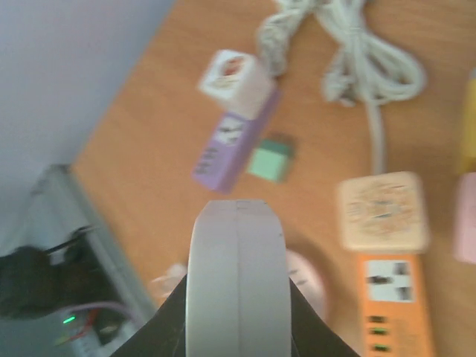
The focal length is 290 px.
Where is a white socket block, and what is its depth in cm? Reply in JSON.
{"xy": [236, 81], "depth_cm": 31.1}
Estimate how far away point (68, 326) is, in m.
0.481
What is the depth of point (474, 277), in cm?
24.3
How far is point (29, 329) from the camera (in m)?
0.544
